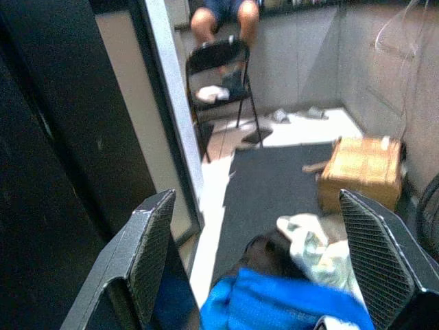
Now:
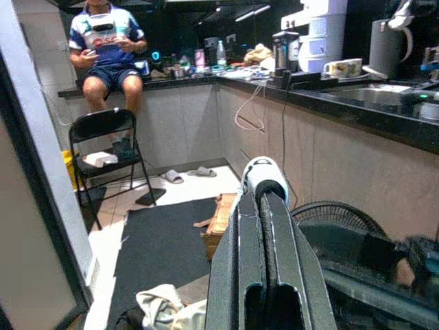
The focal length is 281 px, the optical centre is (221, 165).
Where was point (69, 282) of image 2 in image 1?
[187, 204]
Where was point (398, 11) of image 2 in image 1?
out of view
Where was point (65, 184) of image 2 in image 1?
[185, 112]
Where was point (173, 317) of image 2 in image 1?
[321, 252]
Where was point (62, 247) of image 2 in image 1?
[182, 171]
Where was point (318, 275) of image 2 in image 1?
out of view
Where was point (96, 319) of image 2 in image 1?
[208, 241]
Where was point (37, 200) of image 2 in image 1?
[163, 123]
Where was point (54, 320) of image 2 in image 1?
[175, 234]
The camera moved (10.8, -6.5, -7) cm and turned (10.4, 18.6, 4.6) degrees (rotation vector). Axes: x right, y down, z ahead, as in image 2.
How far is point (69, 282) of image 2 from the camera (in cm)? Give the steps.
Match in image 1: (187, 204)
Lens distortion: small
Without the rotation = (187, 204) rotated by (-10.4, -18.6, -4.6) degrees = (89, 272)
Parallax in x = 89 - 69 = 20 px
Pixels from centre = 89 - 221 = -132 px
Depth = (focal length * move right - pixels from centre * move ahead) / parallax = (281 * 10.8 - (-132) * (-7)) / 20 = (3034.8 - 924) / 20 = 2110.8 / 20 = 105.5 cm
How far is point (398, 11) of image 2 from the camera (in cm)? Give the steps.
Match in image 1: out of view, so can't triangulate
Depth ≈ 108.6 cm
